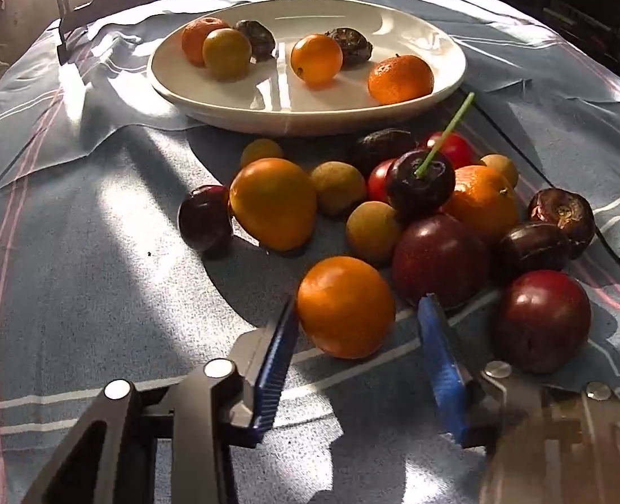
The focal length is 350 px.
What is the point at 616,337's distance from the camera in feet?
0.360

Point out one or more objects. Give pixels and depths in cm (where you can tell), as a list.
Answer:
- orange (398, 78): 18.9 cm
- white plate (439, 79)

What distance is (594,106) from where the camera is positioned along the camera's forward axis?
0.252 m

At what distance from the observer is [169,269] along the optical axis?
155 mm

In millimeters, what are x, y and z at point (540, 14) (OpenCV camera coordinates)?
(778, -817, 791)

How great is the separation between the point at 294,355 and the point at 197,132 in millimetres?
156

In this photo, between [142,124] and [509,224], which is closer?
[509,224]

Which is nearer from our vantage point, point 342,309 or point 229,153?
point 342,309

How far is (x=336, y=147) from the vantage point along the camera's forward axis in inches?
7.86

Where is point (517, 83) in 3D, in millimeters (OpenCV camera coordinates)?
(185, -151, 245)

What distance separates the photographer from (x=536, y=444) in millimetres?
48

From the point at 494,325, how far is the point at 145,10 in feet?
2.013

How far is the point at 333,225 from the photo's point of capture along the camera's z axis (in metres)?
0.168

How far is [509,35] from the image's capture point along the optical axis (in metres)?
0.370

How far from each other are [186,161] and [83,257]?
8.1cm

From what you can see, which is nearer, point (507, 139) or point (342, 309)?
point (342, 309)

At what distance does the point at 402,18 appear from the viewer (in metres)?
0.287
